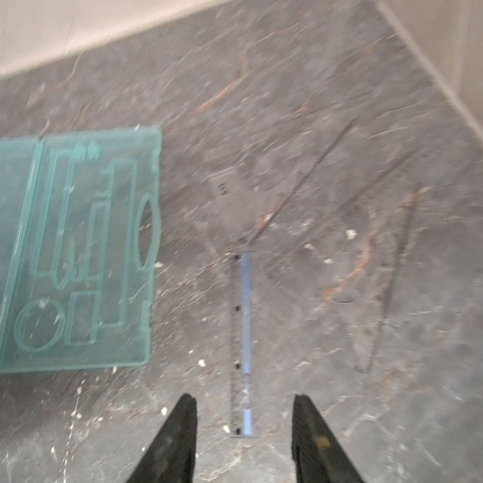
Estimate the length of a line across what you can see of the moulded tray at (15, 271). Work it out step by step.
True size ≈ 27.2 cm
Edges: (6, 139), (20, 371)
Apparent size = √((20 - 6)² + (371 - 139)²) = 232 px
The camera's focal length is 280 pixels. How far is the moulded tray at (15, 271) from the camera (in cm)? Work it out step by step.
Depth = focal length · true size / apparent size = 280 · 27.2 / 232 = 32.8 cm
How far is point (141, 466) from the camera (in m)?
0.064
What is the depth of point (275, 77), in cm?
36.7
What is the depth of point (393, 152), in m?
0.322
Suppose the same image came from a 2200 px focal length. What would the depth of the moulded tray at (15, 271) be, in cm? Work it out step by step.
Depth = focal length · true size / apparent size = 2200 · 27.2 / 232 = 257.9 cm
